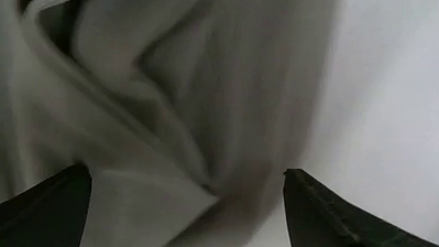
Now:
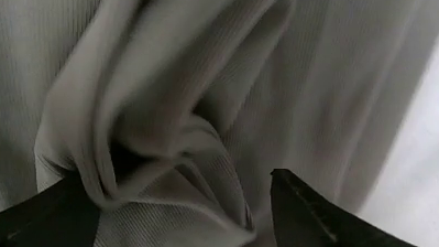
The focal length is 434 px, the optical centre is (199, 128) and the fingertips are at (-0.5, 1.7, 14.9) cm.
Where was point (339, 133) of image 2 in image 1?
[273, 100]
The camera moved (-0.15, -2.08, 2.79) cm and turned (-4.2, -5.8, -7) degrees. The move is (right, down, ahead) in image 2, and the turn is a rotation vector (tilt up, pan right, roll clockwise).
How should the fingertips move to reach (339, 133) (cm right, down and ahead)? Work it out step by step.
In image 1: (273, 100)
Lens distortion: small
Without the rotation = (273, 100) rotated by (4.2, 5.8, 7) degrees = (325, 79)
Disparity in y = 79 − 133 = -54 px
Pixels from centre = 79 − 128 = -49 px
Depth = (focal length × move down − pixels from centre × move ahead) / disparity = (434 × (-2.08) − (-49) × 2.79) / (-54) = (-902.72 − (-136.71)) / (-54) = -766.01 / (-54) = 14.2 cm
Right of the camera = (x − centre x) × depth / focal length = (339 − 199) × 14.2 / 434 = 4.6 cm
Down from the camera = (y − centre y) × depth / focal length = (133 − 128) × 14.2 / 434 = 0.2 cm
From the fingertips = (right, down, depth) − fingertips = (4.6, 0.2, 14.2) − (-0.5, 1.7, 14.9) = (5.1, -1.5, -0.7) cm
Between the fingers? no
